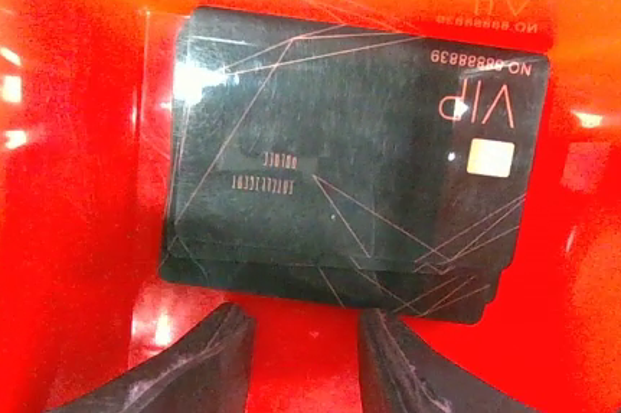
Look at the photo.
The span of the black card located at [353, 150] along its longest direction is 85 mm.
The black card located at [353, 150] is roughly 57 mm across.
